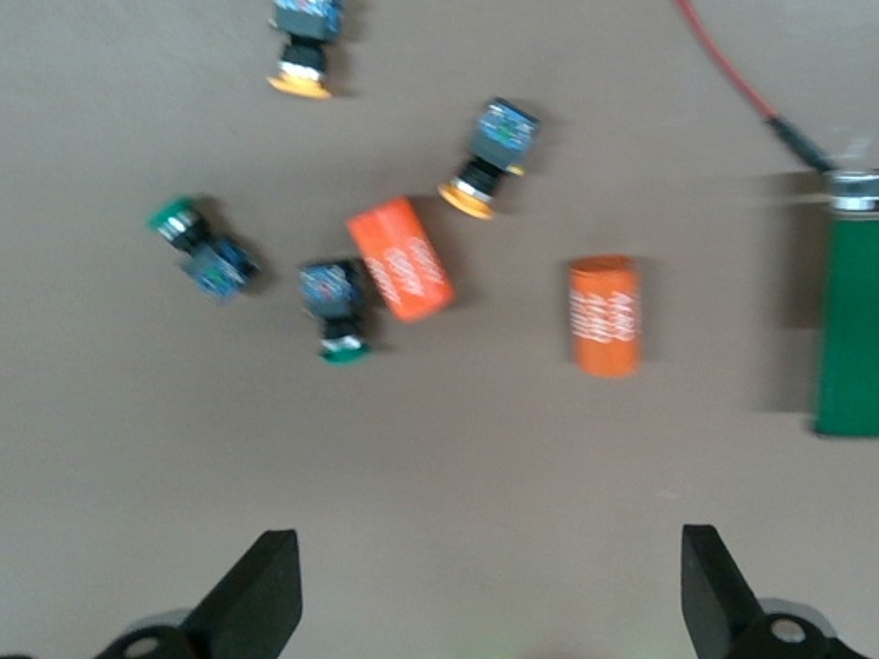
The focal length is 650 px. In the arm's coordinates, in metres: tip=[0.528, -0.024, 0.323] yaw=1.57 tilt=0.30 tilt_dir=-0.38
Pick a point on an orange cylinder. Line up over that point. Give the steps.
Orange cylinder: at (406, 269)
Where the gripper would land: (571, 219)
Offset right in the picture ≈ -0.114 m
Offset up in the picture ≈ -0.026 m
Picture right, in the arm's axes = (cos(yaw), sin(yaw)) = (cos(1.57), sin(1.57)) = (0.001, 1.000)
Picture up, in the arm's axes = (-sin(yaw), cos(yaw)) = (-1.000, 0.001)
Move = offset right × picture right + offset up × picture up = -0.114 × (0.001, 1.000) + (-0.026) × (-1.000, 0.001) = (0.026, -0.114) m
Goal = tip + move = (0.528, -0.024) + (0.026, -0.114) = (0.554, -0.138) m
Length of the move = √(0.026² + (-0.114)²) = 0.117 m
Lined up already (within 0.02 m)? 0.117 ≥ 0.02, so no
